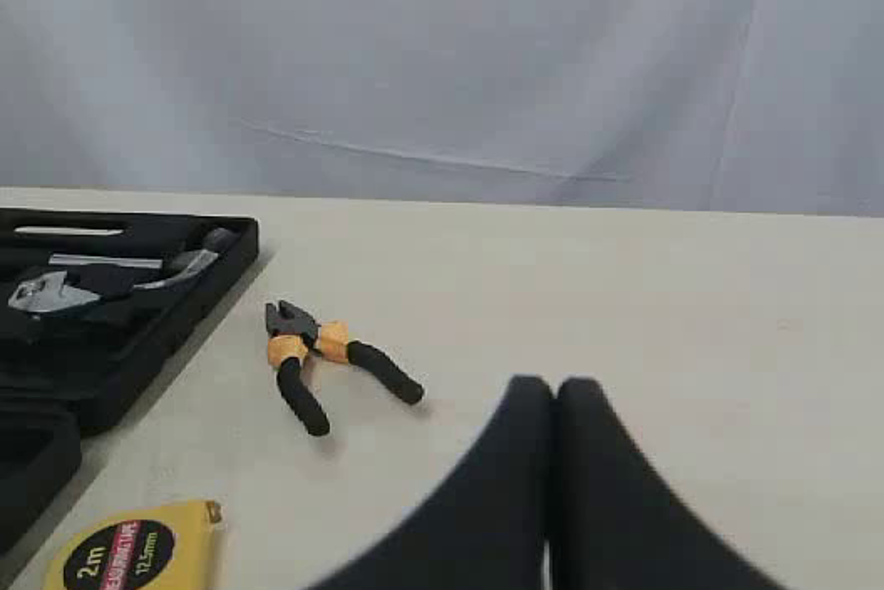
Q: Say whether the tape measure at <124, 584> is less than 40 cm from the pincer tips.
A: yep
